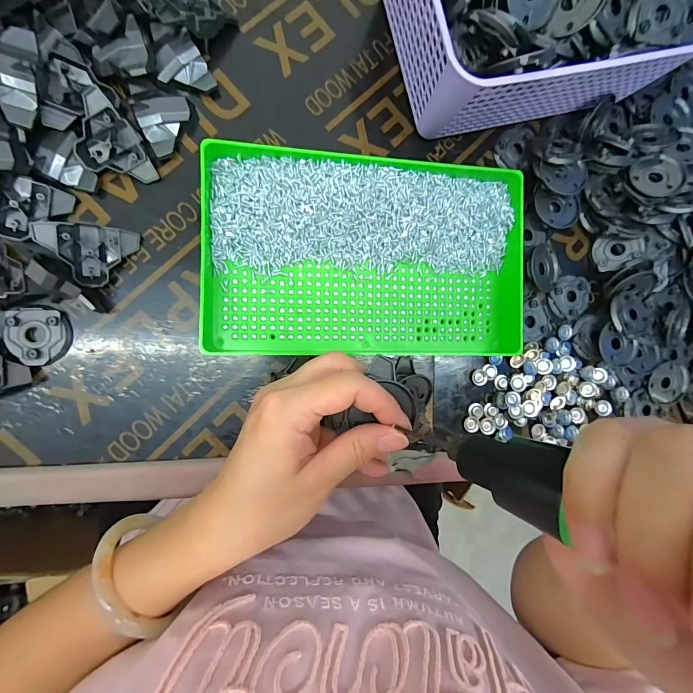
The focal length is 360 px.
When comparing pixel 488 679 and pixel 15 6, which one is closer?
pixel 488 679

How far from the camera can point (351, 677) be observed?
0.185 metres

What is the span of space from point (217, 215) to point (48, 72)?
0.489 ft

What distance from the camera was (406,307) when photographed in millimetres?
297

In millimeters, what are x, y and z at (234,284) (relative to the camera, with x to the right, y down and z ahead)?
(-86, -47, 274)

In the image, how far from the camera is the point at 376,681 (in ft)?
0.607

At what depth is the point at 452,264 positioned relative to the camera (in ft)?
0.983

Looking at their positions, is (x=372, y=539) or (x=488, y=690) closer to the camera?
(x=488, y=690)

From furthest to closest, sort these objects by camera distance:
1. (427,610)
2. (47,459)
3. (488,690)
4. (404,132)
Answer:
(404,132)
(47,459)
(427,610)
(488,690)

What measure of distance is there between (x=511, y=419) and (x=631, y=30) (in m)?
0.298

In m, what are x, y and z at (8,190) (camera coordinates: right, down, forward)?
(-0.231, -0.106, 0.245)

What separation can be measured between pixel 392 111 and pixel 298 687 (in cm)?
39.5

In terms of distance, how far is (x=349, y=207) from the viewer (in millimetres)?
263

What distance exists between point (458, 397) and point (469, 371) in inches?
0.98

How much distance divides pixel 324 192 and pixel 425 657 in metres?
0.291

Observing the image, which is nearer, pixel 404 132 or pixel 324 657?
pixel 324 657

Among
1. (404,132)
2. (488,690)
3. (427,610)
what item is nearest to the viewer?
(488,690)

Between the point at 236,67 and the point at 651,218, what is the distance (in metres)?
0.372

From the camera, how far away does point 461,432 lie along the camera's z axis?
0.318 metres

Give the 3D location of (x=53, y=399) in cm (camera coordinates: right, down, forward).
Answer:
(-21.4, 3.9, 26.3)

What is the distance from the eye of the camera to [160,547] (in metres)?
0.203

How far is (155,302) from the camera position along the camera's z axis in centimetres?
27.6

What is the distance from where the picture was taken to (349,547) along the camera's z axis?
27.4 cm
